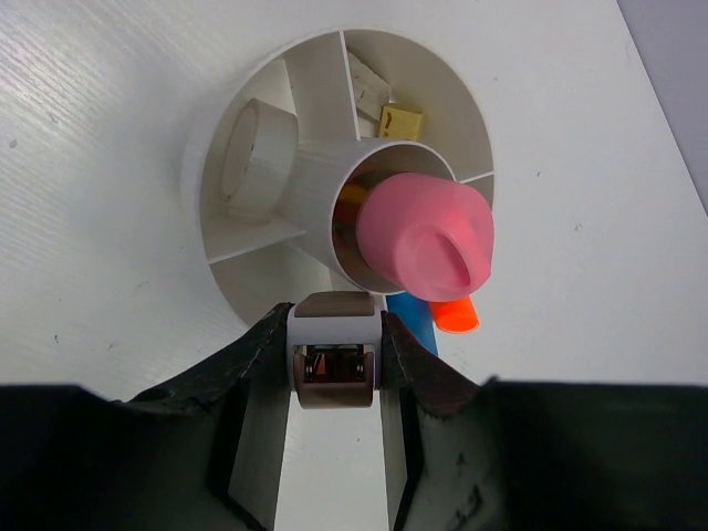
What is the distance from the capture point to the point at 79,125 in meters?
0.213

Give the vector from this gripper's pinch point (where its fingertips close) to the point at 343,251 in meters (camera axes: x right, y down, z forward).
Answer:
(0.002, -0.024, 0.024)

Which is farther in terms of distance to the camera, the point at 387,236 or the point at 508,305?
the point at 508,305

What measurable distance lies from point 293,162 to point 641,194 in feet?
1.337

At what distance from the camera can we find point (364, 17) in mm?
262

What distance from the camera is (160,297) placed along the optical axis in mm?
255

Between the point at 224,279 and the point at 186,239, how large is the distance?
0.085 m

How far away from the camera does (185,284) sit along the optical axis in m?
0.259

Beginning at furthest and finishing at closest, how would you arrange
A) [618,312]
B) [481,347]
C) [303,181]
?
[618,312] > [481,347] > [303,181]

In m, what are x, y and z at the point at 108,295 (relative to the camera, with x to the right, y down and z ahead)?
(-0.137, 0.015, 0.242)

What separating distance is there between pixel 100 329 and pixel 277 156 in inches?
5.87

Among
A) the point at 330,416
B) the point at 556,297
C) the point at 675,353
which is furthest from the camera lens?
the point at 675,353

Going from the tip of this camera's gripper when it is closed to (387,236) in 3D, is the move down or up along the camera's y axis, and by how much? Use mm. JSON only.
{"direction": "up", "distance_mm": 28}

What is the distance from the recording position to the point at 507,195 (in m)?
0.357

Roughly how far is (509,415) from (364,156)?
0.135 meters

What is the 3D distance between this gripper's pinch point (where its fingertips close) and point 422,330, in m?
0.071

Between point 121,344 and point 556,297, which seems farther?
point 556,297

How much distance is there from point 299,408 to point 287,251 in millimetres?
123

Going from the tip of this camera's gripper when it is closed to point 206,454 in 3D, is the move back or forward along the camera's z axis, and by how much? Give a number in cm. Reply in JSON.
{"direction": "back", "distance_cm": 8.7}

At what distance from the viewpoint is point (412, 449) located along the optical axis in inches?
2.55

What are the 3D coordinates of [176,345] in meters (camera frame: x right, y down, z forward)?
(-0.110, 0.047, 0.267)

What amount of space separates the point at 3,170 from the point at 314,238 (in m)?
0.159

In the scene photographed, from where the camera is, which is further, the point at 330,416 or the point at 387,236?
the point at 330,416

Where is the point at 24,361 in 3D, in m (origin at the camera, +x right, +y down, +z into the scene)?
(-0.178, 0.049, 0.232)

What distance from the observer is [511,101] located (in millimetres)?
331

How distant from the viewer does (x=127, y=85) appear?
0.217m

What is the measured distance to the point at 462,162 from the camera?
22.3 centimetres
